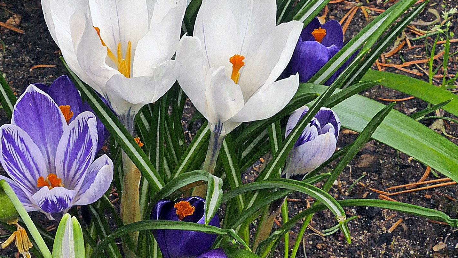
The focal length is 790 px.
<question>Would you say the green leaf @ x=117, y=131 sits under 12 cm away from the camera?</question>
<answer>No.</answer>
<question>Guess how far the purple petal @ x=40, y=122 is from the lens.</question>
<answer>Somewhere near 28.4 cm.</answer>
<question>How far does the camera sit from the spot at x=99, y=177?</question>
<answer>Around 26.8 cm.</answer>
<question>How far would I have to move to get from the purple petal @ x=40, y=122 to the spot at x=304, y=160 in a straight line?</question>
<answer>The distance is about 9.9 cm.</answer>
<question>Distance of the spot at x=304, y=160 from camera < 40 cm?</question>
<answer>Yes.</answer>
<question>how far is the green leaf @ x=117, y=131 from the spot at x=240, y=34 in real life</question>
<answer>They're about 5.5 cm apart.</answer>
